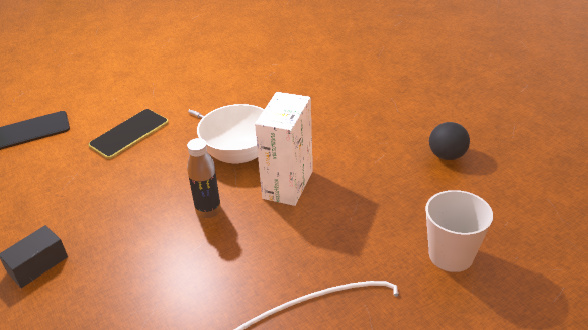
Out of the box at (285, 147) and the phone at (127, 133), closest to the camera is the box.
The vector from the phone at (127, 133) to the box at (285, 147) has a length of 40 centimetres.
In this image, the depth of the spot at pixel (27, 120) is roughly 126 centimetres.
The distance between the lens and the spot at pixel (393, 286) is 89 centimetres.
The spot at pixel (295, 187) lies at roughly 102 centimetres from the camera.
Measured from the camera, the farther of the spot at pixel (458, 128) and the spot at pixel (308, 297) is the spot at pixel (458, 128).
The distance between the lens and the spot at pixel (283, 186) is 102 centimetres.
